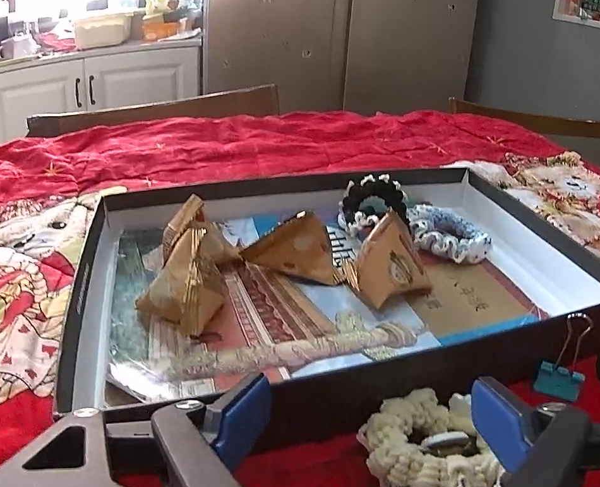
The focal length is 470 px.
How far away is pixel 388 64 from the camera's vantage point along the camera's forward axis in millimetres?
1476

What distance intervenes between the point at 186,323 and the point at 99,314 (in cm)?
6.4

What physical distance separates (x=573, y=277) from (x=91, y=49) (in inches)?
72.92

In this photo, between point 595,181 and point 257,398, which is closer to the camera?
point 257,398

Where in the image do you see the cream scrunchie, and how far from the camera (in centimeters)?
[426, 449], 17.4 centimeters

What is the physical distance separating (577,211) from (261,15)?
1186 millimetres

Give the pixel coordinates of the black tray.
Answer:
(79, 300)

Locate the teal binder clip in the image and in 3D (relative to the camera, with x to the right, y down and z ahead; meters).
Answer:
(562, 373), at (0.137, 0.069, 0.214)

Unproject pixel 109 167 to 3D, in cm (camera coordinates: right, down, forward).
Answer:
(-21.5, -8.6, 49.2)

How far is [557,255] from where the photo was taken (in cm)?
30.5

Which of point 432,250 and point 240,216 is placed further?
point 240,216

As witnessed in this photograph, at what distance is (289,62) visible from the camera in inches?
55.52

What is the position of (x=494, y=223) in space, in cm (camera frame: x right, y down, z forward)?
(16.3, -1.8, 37.5)

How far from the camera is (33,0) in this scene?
1.753m

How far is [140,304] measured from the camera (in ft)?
0.844

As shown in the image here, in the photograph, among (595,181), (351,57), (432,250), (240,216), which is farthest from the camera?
(351,57)

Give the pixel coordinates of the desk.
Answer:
(319, 139)

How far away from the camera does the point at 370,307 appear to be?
0.279 m

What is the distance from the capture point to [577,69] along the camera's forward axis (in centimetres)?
111.5

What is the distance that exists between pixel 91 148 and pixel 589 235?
0.577m

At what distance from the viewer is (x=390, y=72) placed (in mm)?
1491
